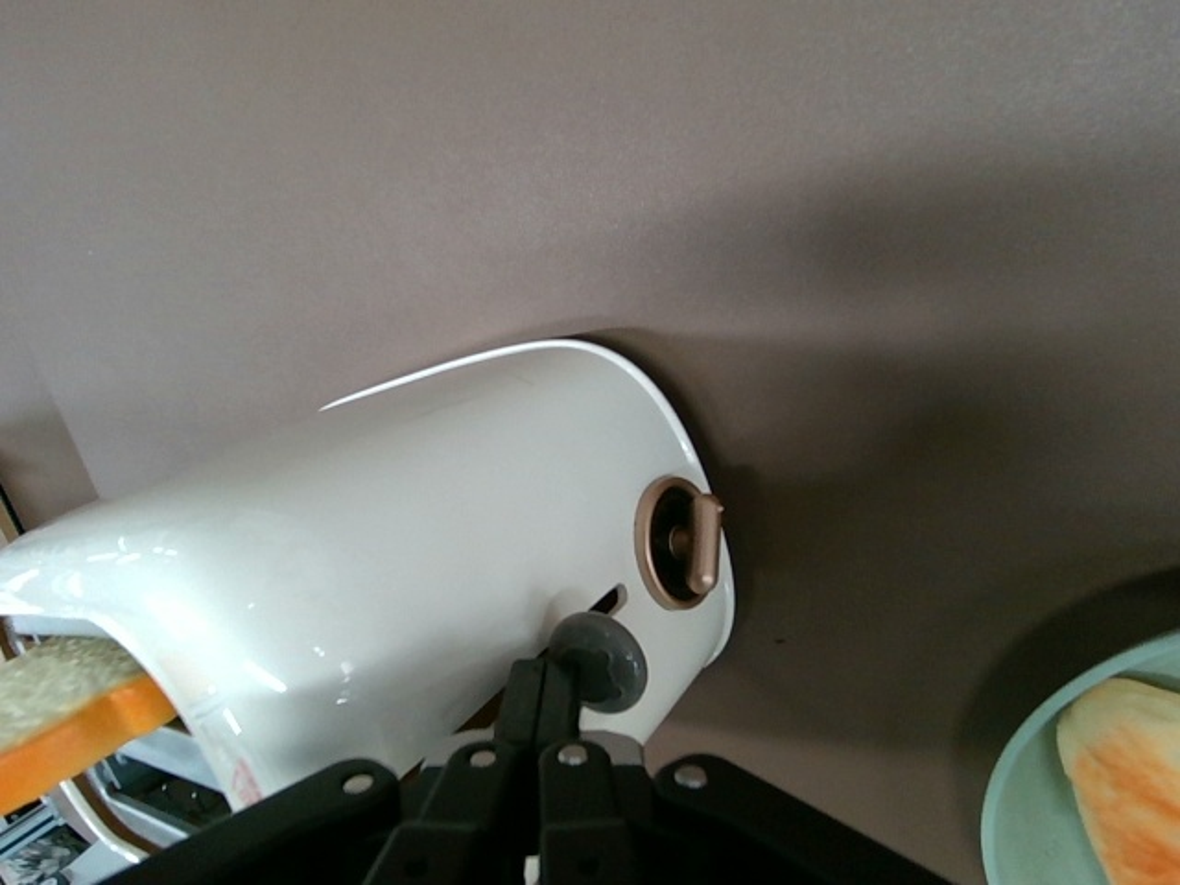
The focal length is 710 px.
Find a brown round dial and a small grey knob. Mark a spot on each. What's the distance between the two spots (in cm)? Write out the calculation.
Brown round dial: at (675, 542), depth ≈ 20.9 cm
Small grey knob: at (598, 660), depth ≈ 15.3 cm
Offset across the image ≈ 2.9 cm
Depth offset = 20.9 − 15.3 = 5.6 cm
Straight-line distance = √(offset across the image² + depth offset²) = √(2.9² + 5.6²) = 6.3 cm
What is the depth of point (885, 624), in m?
0.233
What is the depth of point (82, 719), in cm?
16.7
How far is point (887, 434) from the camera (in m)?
0.211
